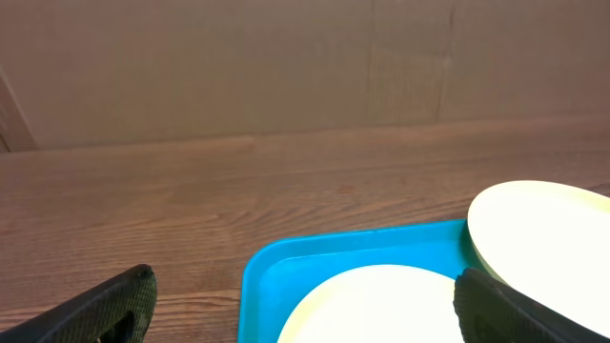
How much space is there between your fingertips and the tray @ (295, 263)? 232mm
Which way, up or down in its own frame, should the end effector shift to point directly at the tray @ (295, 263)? down
